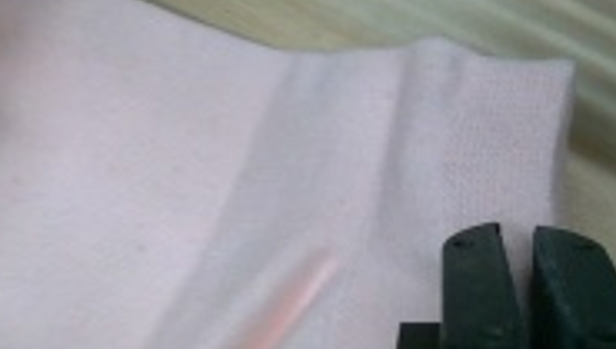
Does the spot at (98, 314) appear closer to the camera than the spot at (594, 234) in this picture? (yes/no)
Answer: no
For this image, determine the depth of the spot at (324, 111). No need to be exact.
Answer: I'd say 15cm.
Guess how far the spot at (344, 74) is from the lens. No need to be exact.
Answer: I'd say 15cm.
